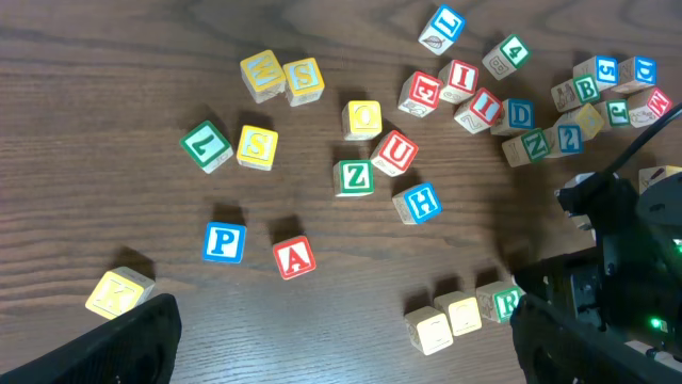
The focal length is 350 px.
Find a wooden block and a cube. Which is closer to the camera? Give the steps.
Wooden block: pixel (263, 78), depth ~ 29.8 cm
Cube: pixel (124, 287), depth ~ 26.0 cm
Comparison: 26.0 < 29.8
Closer: cube
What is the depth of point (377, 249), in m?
0.339
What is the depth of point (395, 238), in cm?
34.4
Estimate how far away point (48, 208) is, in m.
0.280
